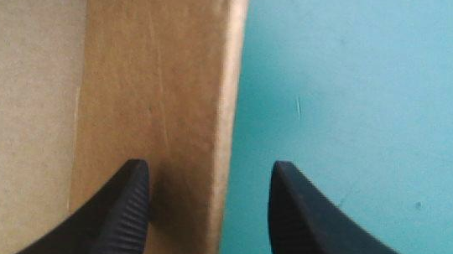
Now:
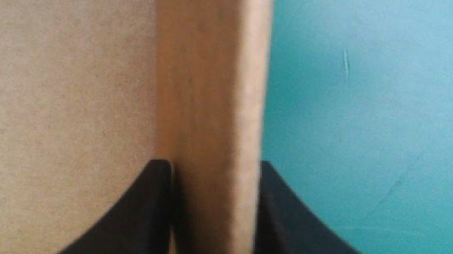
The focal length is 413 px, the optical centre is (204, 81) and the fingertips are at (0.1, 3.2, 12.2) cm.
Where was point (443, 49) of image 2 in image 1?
[371, 100]
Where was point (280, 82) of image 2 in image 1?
[244, 121]
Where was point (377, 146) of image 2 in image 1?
[322, 173]
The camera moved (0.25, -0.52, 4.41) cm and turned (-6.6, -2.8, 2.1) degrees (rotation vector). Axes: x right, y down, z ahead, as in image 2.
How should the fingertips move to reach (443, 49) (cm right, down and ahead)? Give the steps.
Match in image 1: (371, 100)
Lens distortion: small
With the camera's turn undone = (371, 100) rotated by (6.6, 2.8, -2.1) degrees = (395, 46)
Disparity in x = 395 - 443 = -48 px
Pixels from centre = 395 - 204 = 191 px
Depth = (focal length × move right - pixels from centre × move ahead) / disparity = (413 × 0.25 - 191 × 4.41) / (-48) = (103.25 - 842.31) / (-48) = -739.06 / (-48) = 15.4 cm
Right of the camera = (x - centre x) × depth / focal length = (443 - 204) × 15.4 / 413 = 8.9 cm
Down from the camera = (y - centre y) × depth / focal length = (49 - 81) × 15.4 / 413 = -1.2 cm
From the fingertips = (right, down, depth) - fingertips = (8.9, -1.2, 15.4) - (0.1, 3.2, 12.2) = (8.8, -4.4, 3.2) cm
Is that point where the fingertips would close? no
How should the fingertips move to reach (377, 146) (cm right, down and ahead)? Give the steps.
Match in image 1: (322, 173)
Lens distortion: small
With the camera's turn undone = (322, 173) rotated by (6.6, 2.8, -2.1) degrees = (344, 120)
Disparity in x = 344 - 377 = -33 px
Pixels from centre = 344 - 204 = 140 px
Depth = (focal length × move right - pixels from centre × move ahead) / disparity = (413 × 0.25 - 140 × 4.41) / (-33) = (103.25 - 617.4) / (-33) = -514.15 / (-33) = 15.6 cm
Right of the camera = (x - centre x) × depth / focal length = (377 - 204) × 15.6 / 413 = 6.5 cm
Down from the camera = (y - centre y) × depth / focal length = (146 - 81) × 15.6 / 413 = 2.5 cm
From the fingertips = (right, down, depth) - fingertips = (6.5, 2.5, 15.6) - (0.1, 3.2, 12.2) = (6.4, -0.7, 3.4) cm
Is that point where the fingertips would close? no
